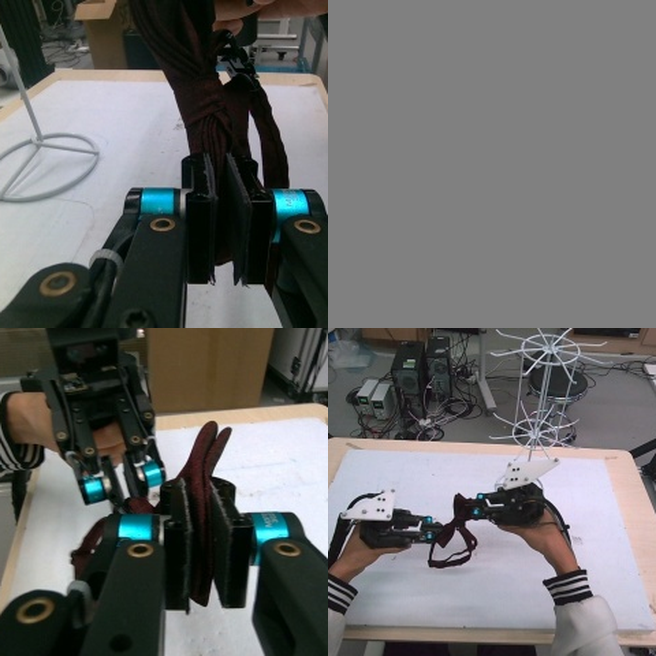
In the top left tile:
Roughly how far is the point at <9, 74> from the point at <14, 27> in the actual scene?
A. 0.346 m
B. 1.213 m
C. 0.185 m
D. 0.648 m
A
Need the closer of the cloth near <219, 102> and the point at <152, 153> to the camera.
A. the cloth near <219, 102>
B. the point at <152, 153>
A
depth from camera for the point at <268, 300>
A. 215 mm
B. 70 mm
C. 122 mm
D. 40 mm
A
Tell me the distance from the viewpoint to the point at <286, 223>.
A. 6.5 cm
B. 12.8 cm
A
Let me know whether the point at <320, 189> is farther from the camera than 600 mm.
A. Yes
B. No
B
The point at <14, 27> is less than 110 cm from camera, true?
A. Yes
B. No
B
